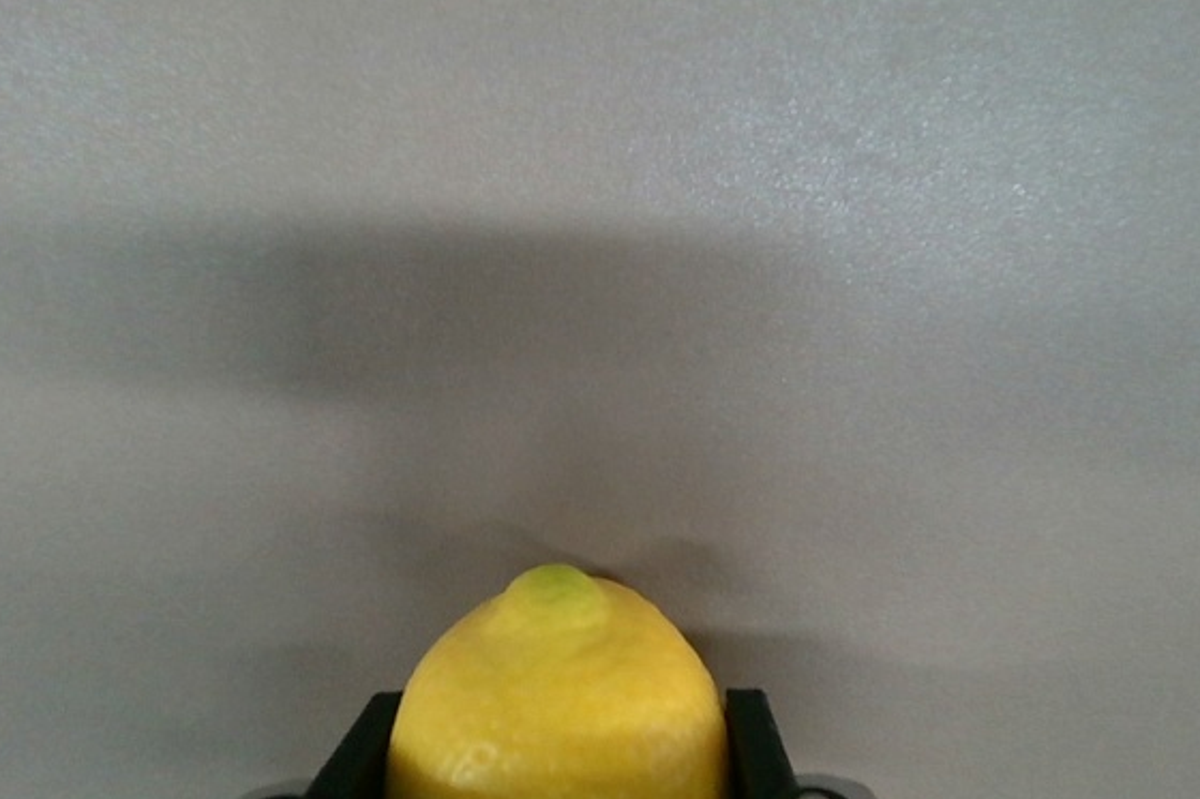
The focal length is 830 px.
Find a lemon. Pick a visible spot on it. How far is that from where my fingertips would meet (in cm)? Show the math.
Where the fingertips would meet: at (568, 727), depth ≈ 16.4 cm
Lemon: at (558, 748), depth ≈ 12.0 cm
Forward = object depth − fingertip depth = 12.0 − 16.4 = -4.4 cm
Right of the fingertips ≈ 0.1 cm
Down from the fingertips ≈ -1.3 cm
Total distance = √(forward² + right² + down²) = √((-4.4)² + 0.1² + (-1.3)²) = 4.6 cm
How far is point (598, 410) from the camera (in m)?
0.160
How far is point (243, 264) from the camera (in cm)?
15.7
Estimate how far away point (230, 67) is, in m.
0.149
